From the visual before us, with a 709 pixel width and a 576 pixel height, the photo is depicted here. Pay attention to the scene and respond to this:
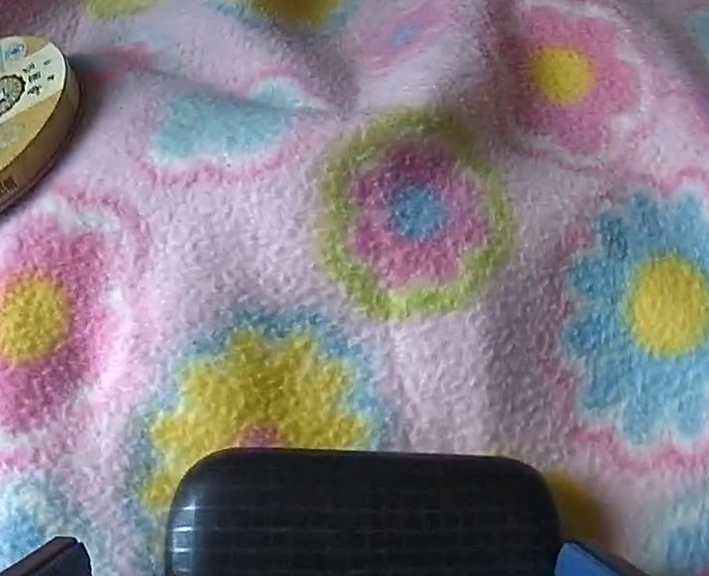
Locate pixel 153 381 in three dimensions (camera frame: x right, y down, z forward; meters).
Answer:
(-0.048, 0.022, 0.169)

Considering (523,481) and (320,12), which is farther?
(320,12)

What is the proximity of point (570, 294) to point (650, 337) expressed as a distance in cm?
2.5

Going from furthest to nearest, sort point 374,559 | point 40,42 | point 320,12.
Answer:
1. point 320,12
2. point 40,42
3. point 374,559

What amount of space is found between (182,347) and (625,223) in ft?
0.40

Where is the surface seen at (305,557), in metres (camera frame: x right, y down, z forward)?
(-0.009, 0.052, 0.136)

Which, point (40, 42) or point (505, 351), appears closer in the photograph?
point (505, 351)

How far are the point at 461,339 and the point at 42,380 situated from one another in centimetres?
10.4

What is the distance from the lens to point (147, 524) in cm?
15.8

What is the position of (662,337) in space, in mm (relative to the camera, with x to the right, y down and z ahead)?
(82, 12, 183)

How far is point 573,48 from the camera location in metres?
0.22

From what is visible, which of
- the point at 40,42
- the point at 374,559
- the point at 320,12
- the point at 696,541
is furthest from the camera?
the point at 320,12

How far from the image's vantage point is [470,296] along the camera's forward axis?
176 millimetres

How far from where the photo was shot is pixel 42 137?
18.7 cm

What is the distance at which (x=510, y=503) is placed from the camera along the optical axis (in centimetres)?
14.7

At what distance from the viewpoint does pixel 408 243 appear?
0.18m

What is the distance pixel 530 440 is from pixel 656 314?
49 mm

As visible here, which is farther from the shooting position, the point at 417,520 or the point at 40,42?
the point at 40,42

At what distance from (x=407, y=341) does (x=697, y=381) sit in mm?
79

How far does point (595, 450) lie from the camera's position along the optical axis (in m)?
0.18

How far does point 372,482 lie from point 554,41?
156 mm

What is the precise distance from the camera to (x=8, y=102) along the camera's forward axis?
195 mm

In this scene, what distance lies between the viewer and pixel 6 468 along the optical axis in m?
0.16
